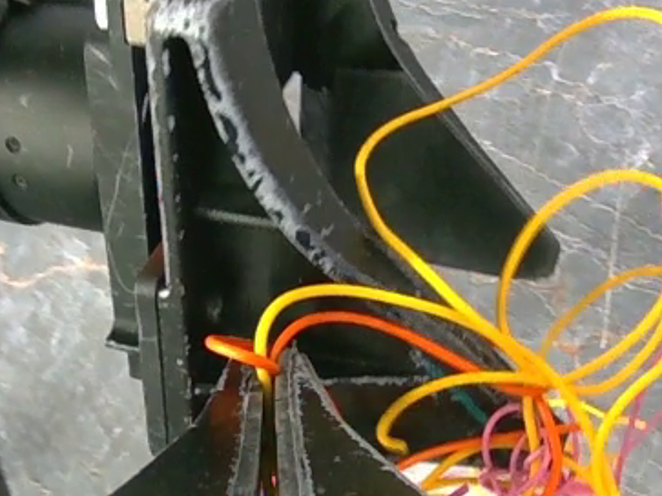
Can you measure the spot at pixel (x=227, y=175) to the spot at pixel (x=186, y=26), in cm? Round it. roughly 3 centimetres
Could you tell me how far apart the spot at pixel (x=414, y=19) and the spot at pixel (x=482, y=119) really are, in cm? Round it. roughly 8 centimetres
What's the z-distance of the spot at pixel (x=186, y=26) from the camera, in cm? Round it. roughly 11 centimetres
Note to self: check how much farther the spot at pixel (x=626, y=303) is from the camera than the spot at pixel (x=126, y=15). Give it in cm. Round it. roughly 18 centimetres
i need the depth for the spot at pixel (x=227, y=175)
Give it in cm. Round it. roughly 14 centimetres
Straight-line distance, the spot at pixel (x=626, y=303) to the spot at pixel (x=126, y=15), in cm? Round it. roughly 24 centimetres
Which is nearer in depth, the spot at pixel (x=20, y=343) or the spot at pixel (x=482, y=119)? the spot at pixel (x=482, y=119)
